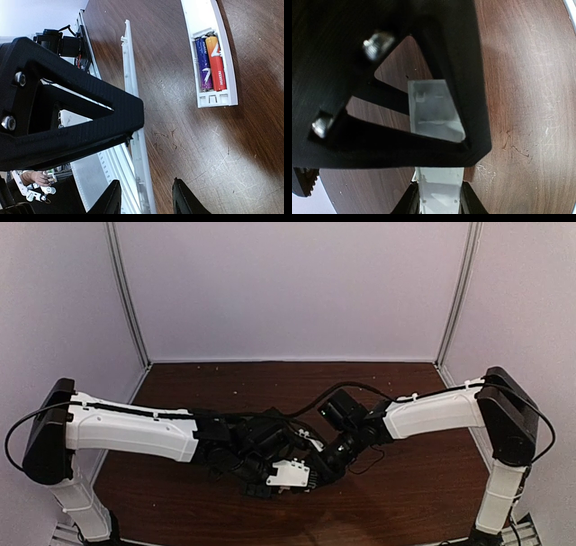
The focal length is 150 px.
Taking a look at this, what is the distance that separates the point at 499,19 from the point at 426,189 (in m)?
0.166

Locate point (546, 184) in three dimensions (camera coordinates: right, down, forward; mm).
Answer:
(126, 84, 127)

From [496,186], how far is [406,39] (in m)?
0.208

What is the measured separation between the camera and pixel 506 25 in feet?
0.406

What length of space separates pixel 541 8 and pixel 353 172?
1.340ft

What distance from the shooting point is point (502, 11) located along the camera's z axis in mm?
122

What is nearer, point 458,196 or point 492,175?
point 458,196

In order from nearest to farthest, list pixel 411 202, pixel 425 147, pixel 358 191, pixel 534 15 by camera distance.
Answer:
1. pixel 425 147
2. pixel 411 202
3. pixel 534 15
4. pixel 358 191

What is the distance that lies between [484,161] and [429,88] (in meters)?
0.122

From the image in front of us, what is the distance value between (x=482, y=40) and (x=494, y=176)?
0.484ft

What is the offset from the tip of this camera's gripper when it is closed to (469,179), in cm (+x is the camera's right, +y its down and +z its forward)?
(3.7, 2.8, 7.2)

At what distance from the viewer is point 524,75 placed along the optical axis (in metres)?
0.126

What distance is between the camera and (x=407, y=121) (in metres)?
0.186

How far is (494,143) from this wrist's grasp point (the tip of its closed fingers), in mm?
82

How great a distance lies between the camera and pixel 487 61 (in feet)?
0.454

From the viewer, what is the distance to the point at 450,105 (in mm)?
71

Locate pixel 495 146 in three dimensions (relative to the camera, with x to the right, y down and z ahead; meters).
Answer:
(0.061, 0.037, 0.147)

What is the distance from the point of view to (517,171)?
0.141m

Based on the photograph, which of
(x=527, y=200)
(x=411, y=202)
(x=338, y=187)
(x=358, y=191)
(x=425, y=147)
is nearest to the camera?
(x=425, y=147)

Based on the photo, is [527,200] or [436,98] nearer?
[436,98]

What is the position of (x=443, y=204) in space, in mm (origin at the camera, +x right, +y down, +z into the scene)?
(4, 66, 94)

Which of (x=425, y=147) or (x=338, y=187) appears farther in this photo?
(x=338, y=187)

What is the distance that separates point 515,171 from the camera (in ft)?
0.463

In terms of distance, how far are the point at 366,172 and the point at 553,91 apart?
0.314 m

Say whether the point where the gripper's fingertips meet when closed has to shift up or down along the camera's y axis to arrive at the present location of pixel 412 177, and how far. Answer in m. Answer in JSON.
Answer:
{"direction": "down", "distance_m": 0.042}

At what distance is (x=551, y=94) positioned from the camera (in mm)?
117

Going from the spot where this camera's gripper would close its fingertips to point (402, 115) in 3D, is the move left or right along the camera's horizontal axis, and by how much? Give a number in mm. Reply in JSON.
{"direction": "left", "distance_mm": 46}
